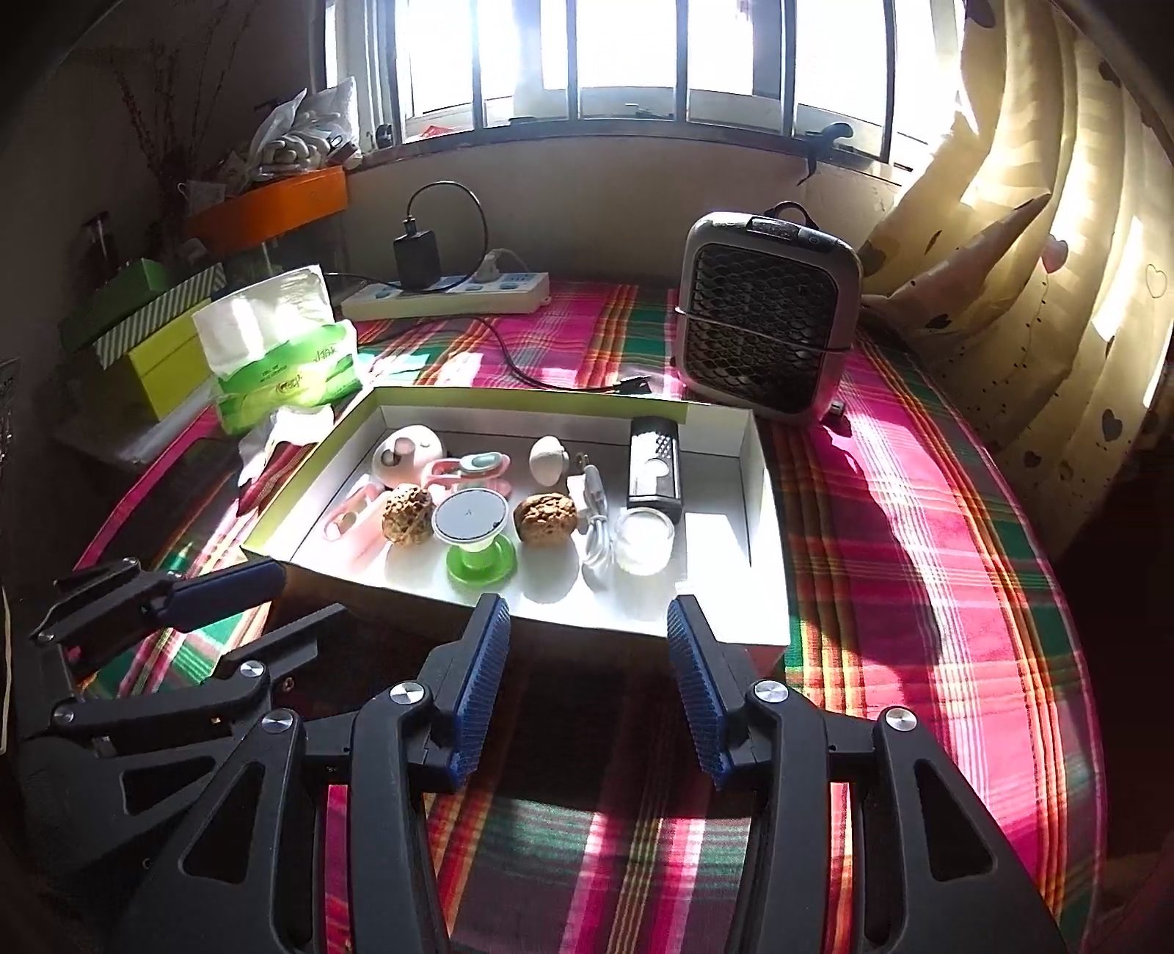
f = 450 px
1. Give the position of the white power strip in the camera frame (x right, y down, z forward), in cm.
(-7.0, -20.7, 43.5)
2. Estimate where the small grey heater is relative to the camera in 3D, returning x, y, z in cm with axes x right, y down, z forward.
(11.3, -11.1, 24.2)
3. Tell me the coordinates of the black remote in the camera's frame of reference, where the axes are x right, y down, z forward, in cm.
(3.6, -1.7, 22.9)
